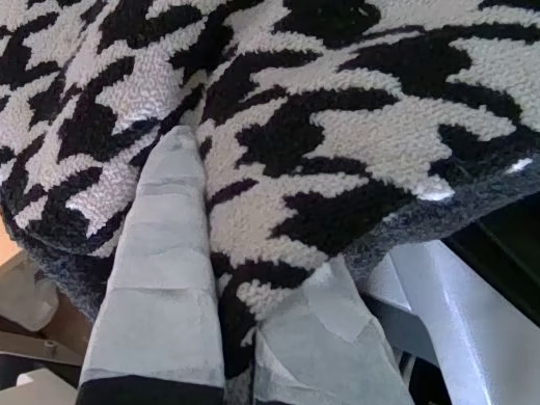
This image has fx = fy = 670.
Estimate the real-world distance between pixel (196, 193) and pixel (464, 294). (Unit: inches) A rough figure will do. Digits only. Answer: 14
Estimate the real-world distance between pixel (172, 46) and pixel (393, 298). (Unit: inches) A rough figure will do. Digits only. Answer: 15
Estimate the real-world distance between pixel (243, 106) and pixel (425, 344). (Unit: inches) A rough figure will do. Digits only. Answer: 16
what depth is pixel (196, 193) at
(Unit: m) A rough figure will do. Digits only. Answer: 0.12
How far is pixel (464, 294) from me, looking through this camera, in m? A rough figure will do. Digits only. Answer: 0.45
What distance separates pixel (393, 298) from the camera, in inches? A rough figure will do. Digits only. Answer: 20
